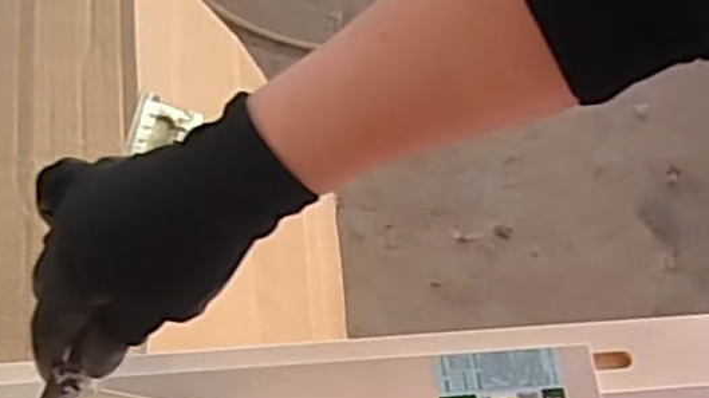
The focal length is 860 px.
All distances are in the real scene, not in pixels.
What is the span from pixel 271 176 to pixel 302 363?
12.3 cm

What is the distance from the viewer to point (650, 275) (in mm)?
1373

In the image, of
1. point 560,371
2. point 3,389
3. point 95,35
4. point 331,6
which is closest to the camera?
point 3,389

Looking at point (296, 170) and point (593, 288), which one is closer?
point (296, 170)

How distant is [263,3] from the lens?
1.517 m

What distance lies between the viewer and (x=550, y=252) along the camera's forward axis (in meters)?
1.350

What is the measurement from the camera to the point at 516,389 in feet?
1.448

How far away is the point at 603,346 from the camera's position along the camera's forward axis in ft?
1.580

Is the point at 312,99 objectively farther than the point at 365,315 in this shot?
No

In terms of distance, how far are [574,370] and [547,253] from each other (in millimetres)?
918

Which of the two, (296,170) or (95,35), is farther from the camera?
(95,35)

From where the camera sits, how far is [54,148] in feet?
1.690

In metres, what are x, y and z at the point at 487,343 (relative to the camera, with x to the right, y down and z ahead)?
(0.070, 0.077, 0.460)

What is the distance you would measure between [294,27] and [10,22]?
38.54 inches

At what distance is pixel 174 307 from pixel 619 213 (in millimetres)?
1116

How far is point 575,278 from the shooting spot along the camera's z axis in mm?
1356

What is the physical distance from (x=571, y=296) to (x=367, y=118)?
1.084 m

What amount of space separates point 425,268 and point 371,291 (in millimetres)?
92

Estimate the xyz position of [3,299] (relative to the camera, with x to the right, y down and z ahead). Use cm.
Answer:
(-20.0, 5.7, 46.8)

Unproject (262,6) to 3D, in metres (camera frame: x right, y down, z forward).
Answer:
(-0.164, -0.339, 1.514)

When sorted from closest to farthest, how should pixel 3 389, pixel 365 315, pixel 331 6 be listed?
pixel 3 389 → pixel 365 315 → pixel 331 6

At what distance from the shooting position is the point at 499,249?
1.338 m

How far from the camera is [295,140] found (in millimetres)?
338
